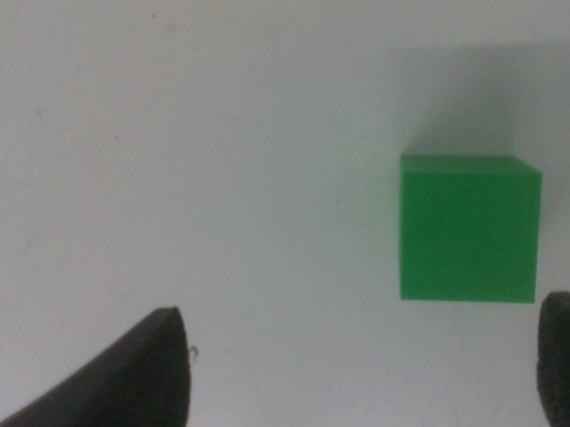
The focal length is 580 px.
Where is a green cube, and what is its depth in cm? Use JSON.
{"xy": [470, 196], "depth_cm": 20.3}
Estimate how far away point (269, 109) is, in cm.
25.1
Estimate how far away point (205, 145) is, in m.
0.255
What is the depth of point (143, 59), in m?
0.249
